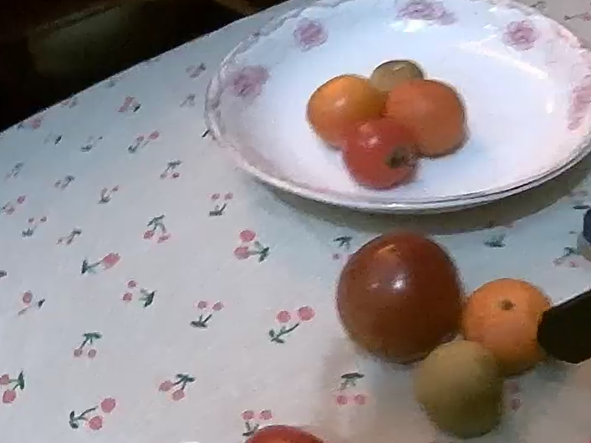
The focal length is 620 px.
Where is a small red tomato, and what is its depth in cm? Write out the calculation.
Position in the image: (377, 149)
Opposite edges: (344, 162), (415, 145)
Size in the image = sqrt((415 - 344)^2 + (162 - 145)^2) = 73 px
Real size ≈ 2.9 cm
Distance = focal length * real size / size in the image = 620 * 2.9 / 73 = 24.6 cm
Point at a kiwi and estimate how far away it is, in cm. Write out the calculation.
Position in the image: (456, 383)
Opposite edges: (425, 411), (499, 368)
Size in the image = sqrt((499 - 425)^2 + (411 - 368)^2) = 86 px
Real size ≈ 2.5 cm
Distance = focal length * real size / size in the image = 620 * 2.5 / 86 = 18.0 cm
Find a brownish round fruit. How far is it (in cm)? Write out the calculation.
Position in the image: (400, 296)
Opposite edges: (347, 334), (450, 260)
Size in the image = sqrt((450 - 347)^2 + (334 - 260)^2) = 127 px
Real size ≈ 4.0 cm
Distance = focal length * real size / size in the image = 620 * 4.0 / 127 = 19.5 cm
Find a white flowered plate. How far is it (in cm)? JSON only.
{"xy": [535, 92], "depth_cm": 27.0}
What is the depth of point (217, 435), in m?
0.203
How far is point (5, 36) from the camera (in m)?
0.368
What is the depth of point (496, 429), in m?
0.186
